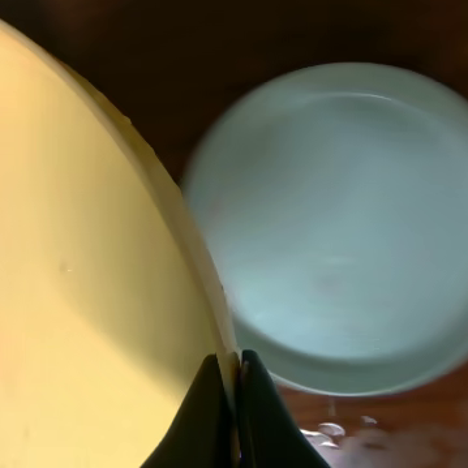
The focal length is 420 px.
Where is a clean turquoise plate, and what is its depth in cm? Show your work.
Position in the image: (368, 227)
Endpoints: (310, 68), (424, 382)
Apparent size = sqrt((424 - 310)^2 + (382 - 68)^2) = 334 px
Real size: about 19.3 cm
Depth = focal length * real size / apparent size = 420 * 19.3 / 334 = 24.3 cm
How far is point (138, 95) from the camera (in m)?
0.28
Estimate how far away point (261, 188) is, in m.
0.26
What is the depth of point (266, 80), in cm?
26.0
